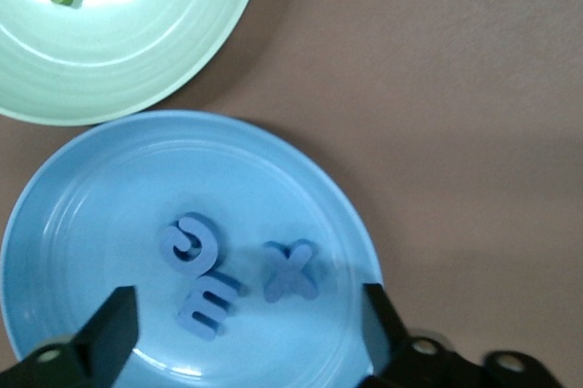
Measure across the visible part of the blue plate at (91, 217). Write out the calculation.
True size ~ 18.5 cm
Opposite edges: (2, 251), (374, 251)
Size in the image = 374 - 2 = 372 px
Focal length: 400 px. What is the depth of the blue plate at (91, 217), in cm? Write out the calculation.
Distance = focal length * true size / size in the image = 400 * 18.5 / 372 = 19.9 cm
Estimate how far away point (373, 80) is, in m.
0.20
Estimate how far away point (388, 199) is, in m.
0.21
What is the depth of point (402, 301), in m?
0.21
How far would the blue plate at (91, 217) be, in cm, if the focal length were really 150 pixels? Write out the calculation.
Distance = focal length * true size / size in the image = 150 * 18.5 / 372 = 7.5 cm
